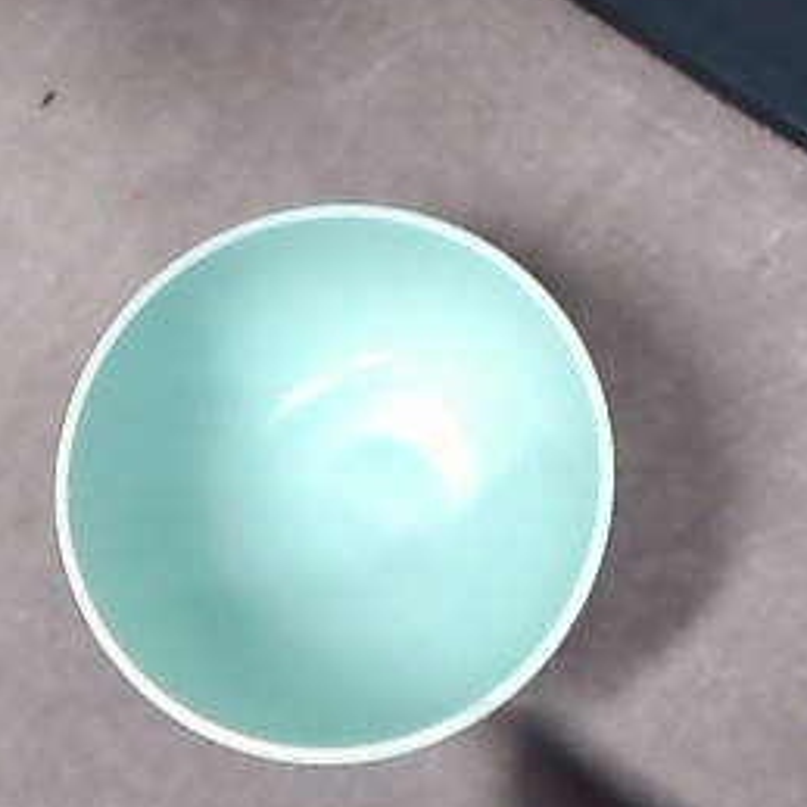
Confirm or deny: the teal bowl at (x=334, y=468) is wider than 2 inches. yes
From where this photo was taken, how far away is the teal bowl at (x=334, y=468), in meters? 0.346 meters
